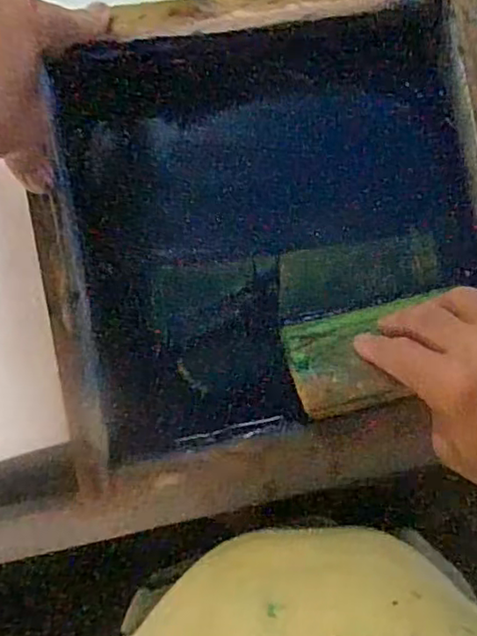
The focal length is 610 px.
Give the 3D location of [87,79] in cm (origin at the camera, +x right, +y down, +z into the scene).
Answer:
(-9.9, -16.0, 42.6)

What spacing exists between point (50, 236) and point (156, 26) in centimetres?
16.5

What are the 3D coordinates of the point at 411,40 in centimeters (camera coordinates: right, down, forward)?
(12.9, -20.6, 43.9)

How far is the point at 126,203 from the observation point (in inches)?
17.58

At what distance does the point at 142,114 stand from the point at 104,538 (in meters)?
0.315

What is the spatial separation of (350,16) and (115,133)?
0.625 ft

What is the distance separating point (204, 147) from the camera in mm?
463

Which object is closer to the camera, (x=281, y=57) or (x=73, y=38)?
(x=73, y=38)

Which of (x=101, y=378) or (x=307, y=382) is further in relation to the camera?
(x=101, y=378)

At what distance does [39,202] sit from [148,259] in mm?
81

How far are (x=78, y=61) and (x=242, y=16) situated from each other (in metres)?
0.118

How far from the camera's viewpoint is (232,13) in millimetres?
436

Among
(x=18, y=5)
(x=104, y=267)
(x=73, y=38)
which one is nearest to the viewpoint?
(x=18, y=5)

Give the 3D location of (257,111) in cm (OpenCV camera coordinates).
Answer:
(1.6, -15.6, 46.2)

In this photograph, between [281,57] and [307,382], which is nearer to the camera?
[307,382]

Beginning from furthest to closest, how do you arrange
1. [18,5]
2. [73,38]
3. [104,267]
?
[104,267] → [73,38] → [18,5]

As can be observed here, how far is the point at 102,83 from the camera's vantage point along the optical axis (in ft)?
1.415

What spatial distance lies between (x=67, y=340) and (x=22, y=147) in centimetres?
12.6

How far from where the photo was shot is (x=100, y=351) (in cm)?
43.1

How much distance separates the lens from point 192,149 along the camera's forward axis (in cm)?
46.1

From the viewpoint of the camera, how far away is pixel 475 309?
0.348 metres

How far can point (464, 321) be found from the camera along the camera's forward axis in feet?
1.117

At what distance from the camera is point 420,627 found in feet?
1.021
